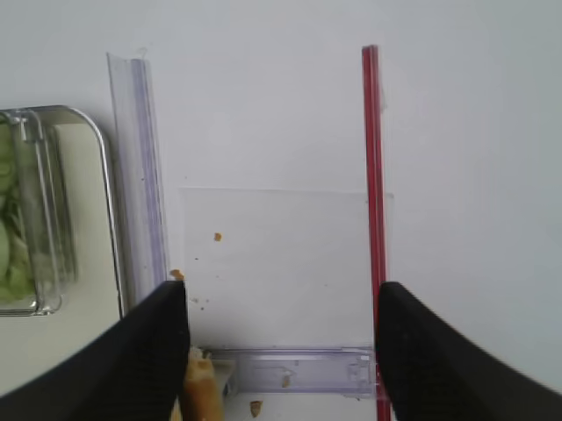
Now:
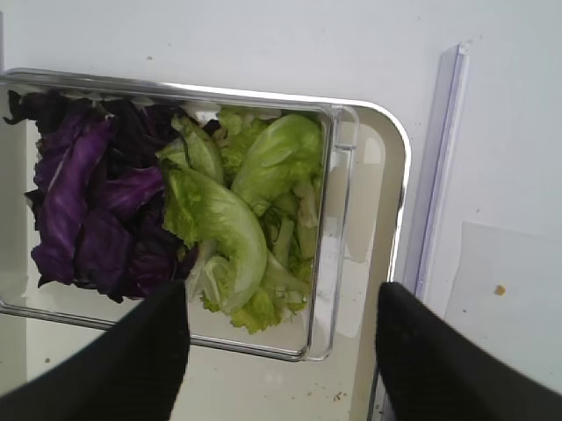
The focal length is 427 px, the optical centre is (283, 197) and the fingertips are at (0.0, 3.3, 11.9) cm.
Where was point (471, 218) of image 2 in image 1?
[183, 184]
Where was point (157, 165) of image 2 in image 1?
out of view
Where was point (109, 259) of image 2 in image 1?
out of view
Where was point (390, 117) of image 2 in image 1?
[80, 113]
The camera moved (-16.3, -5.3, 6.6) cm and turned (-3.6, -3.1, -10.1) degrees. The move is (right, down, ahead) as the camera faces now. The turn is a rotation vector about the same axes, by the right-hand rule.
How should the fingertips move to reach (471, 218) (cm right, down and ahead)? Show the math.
Match in image 1: (183, 184)
Lens distortion: small
Corrected for the turn = (183, 184) rotated by (3.6, 3.1, 10.1) degrees = (213, 142)
Parallax in x = 213 - 471 = -258 px
Pixels from centre = 213 - 283 = -70 px
Depth = (focal length * move right - pixels from centre * move ahead) / parallax = (427 * (-16.3) - (-70) * 6.6) / (-258) = (-6960.1 - (-462)) / (-258) = -6498.1 / (-258) = 25.2 cm
Right of the camera = (x - centre x) * depth / focal length = (471 - 283) * 25.2 / 427 = 11.1 cm
Down from the camera = (y - centre y) * depth / focal length = (218 - 197) * 25.2 / 427 = 1.2 cm
Offset = (right, down, depth) - fingertips = (11.1, 1.2, 25.2) - (0.0, 3.3, 11.9) = (11.1, -2.1, 13.3) cm
Would the fingertips close on that exact spot? no
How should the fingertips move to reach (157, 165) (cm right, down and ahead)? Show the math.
Match in image 1: out of view, so can't triangulate
Depth by eye: about 25.5 cm
Right of the camera = (x - centre x) * depth / focal length = (157 - 283) * 25.5 / 427 = -7.5 cm
Down from the camera = (y - centre y) * depth / focal length = (165 - 197) * 25.5 / 427 = -1.9 cm
Offset = (right, down, depth) - fingertips = (-7.5, -1.9, 25.5) - (0.0, 3.3, 11.9) = (-7.5, -5.2, 13.6) cm
Would the fingertips close on that exact spot? no
